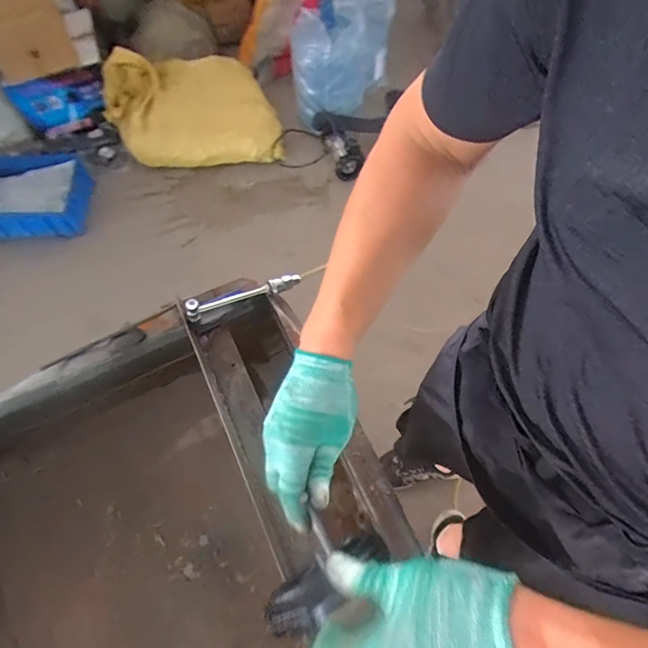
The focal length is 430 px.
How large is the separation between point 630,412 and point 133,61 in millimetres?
1774

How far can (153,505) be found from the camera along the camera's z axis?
2.309 ft

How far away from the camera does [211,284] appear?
68.85 inches

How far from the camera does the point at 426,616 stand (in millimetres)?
239

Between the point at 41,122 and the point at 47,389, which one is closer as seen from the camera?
the point at 47,389

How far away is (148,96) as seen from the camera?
1.61 metres

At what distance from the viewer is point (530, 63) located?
272 millimetres

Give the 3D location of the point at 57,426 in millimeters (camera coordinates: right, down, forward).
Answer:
(-422, 161, 681)

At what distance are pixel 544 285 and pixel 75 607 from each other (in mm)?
773

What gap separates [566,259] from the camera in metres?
0.27

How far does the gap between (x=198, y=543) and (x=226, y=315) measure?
0.32 metres

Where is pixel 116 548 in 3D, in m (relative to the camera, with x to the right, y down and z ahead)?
(-0.330, 0.356, 0.682)

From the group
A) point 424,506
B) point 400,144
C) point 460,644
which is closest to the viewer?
point 460,644

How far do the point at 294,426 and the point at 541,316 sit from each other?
21.9 cm

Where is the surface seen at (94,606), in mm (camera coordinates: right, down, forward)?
(-344, 423, 644)

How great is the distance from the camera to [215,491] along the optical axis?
714 mm

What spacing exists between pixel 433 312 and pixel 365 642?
120.1cm

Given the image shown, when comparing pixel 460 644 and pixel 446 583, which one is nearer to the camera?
pixel 460 644

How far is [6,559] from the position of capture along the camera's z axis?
649 millimetres

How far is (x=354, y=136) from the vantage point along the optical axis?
1.53 meters

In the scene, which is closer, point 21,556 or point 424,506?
point 21,556

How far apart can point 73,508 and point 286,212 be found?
4.170 ft

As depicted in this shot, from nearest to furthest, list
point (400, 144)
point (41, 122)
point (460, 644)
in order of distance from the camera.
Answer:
point (460, 644) < point (400, 144) < point (41, 122)
